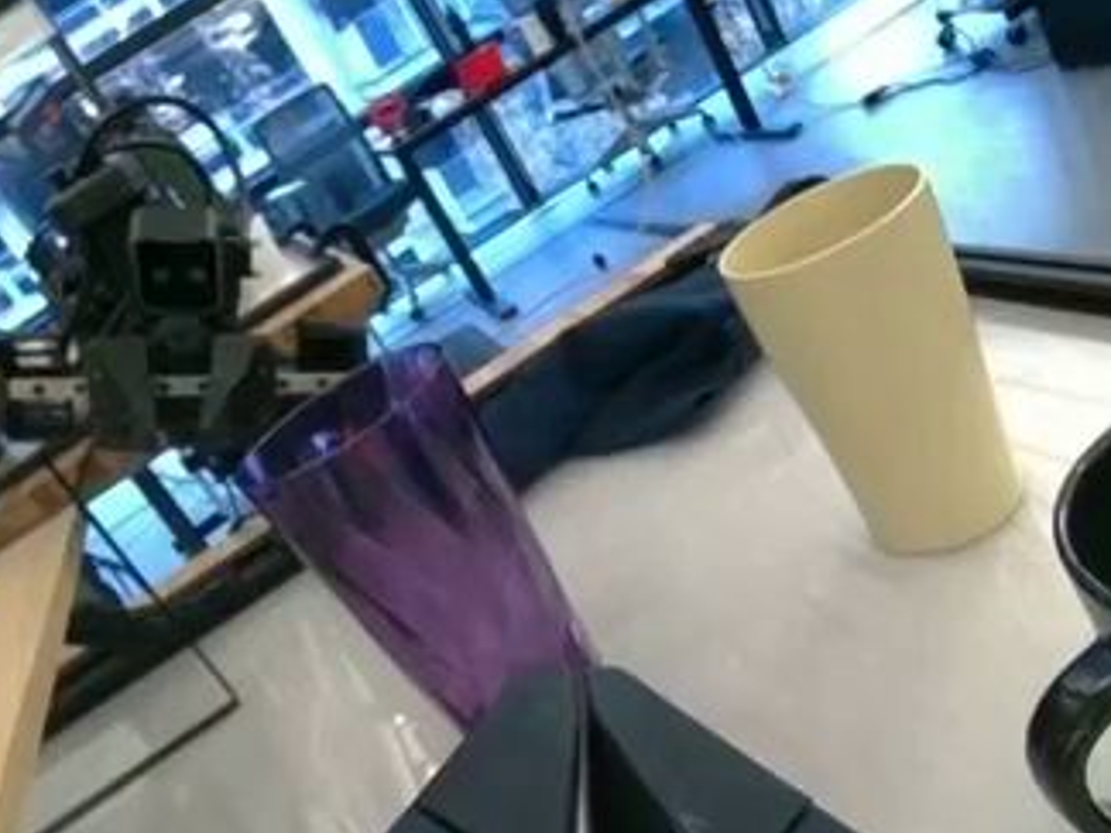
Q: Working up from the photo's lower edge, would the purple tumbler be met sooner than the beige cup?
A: yes
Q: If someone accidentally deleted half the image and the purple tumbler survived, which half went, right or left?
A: right
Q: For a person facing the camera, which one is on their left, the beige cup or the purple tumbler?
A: the beige cup
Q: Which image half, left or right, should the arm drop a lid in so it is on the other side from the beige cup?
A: left
